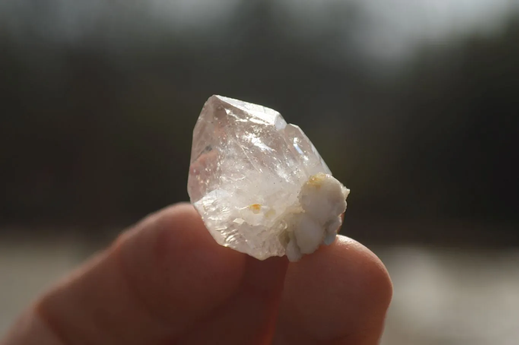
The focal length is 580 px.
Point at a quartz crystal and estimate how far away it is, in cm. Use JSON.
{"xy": [262, 182], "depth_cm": 8.5}
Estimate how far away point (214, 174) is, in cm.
8.8
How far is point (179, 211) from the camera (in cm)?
10.0
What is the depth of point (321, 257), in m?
0.082
